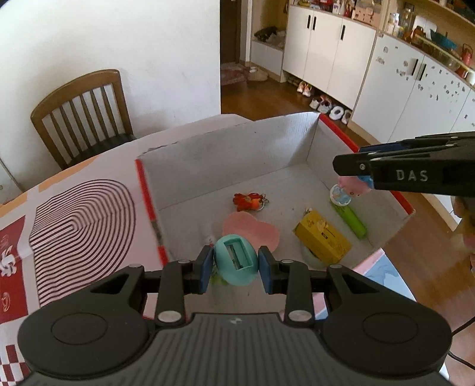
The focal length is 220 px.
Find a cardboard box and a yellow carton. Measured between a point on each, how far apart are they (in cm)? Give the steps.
Cardboard box: at (237, 154), depth: about 31.4 cm
Yellow carton: at (323, 239), depth: about 25.1 cm
Gap across the image: about 15.3 cm
Depth gap = 31.4 - 25.1 = 6.3 cm
Distance = sqrt(gap across the image^2 + depth gap^2) = sqrt(15.3^2 + 6.3^2) = 16.5 cm
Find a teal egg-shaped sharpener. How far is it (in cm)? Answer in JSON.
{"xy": [236, 259], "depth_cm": 14.6}
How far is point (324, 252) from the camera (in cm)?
25.2
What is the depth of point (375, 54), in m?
1.203
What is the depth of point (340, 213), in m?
0.326
